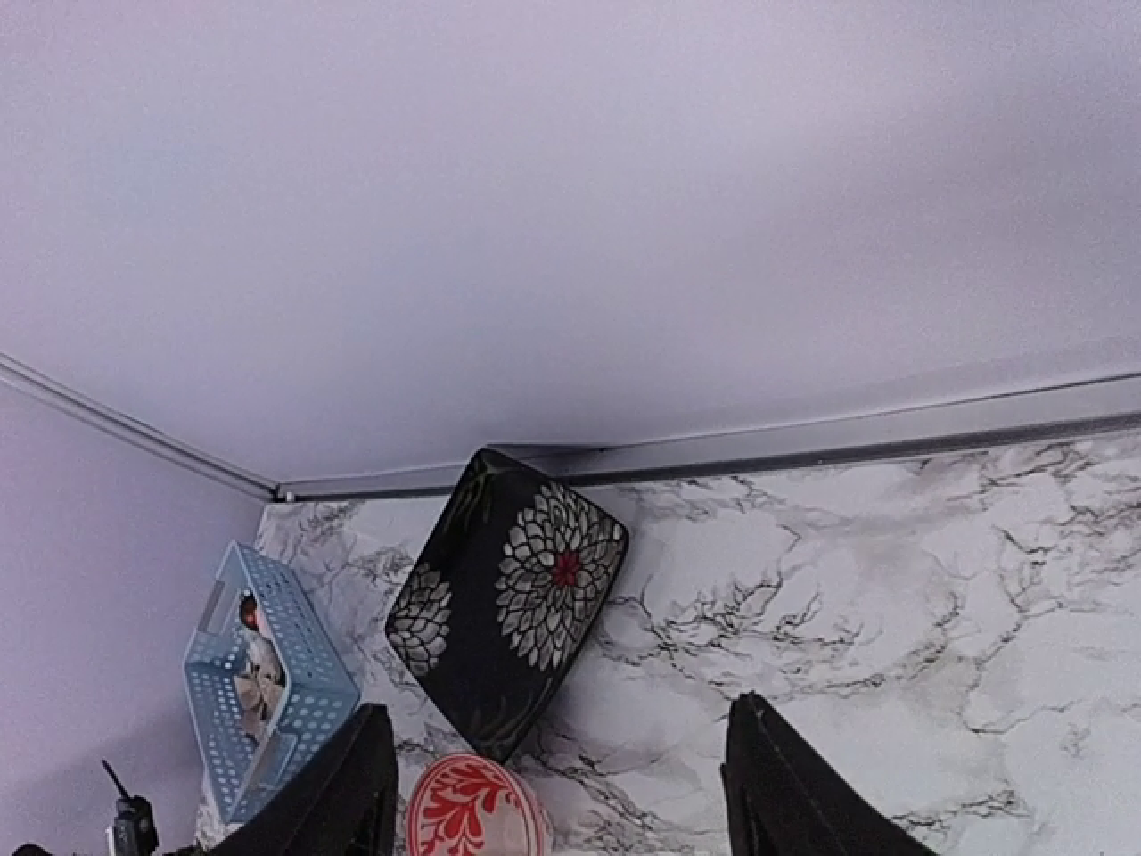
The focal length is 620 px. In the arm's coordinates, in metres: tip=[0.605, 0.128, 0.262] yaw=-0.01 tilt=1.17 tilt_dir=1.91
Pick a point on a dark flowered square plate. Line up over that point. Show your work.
Dark flowered square plate: pixel (501, 598)
Going straight down, the gripper lands at: (869, 736)
Error right in the image: about -0.248 m
Error up in the image: about 0.132 m
Image right, in the arm's axes = (cos(yaw), sin(yaw)) = (cos(-0.01), sin(-0.01)) = (1.000, -0.010)
Image up, in the arm's axes = (-sin(yaw), cos(yaw)) = (0.010, 1.000)
Move = error right * image right + error up * image up = -0.248 * (1.000, -0.010) + 0.132 * (0.010, 1.000) = (-0.247, 0.134) m
Goal = tip + move = (0.605, 0.128) + (-0.247, 0.134) = (0.358, 0.262) m
Length of the move = sqrt((-0.247)^2 + 0.134^2) = 0.281 m
Already lined up (within 0.02 m)? 0.281 >= 0.02, so no
